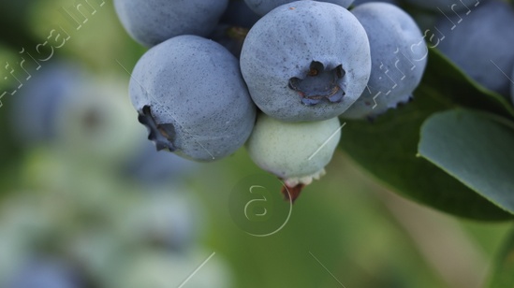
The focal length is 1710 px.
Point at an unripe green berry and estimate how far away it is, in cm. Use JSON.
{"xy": [294, 148], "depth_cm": 19.3}
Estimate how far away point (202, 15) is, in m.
0.197
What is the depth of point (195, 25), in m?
0.197
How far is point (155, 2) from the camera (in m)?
0.194
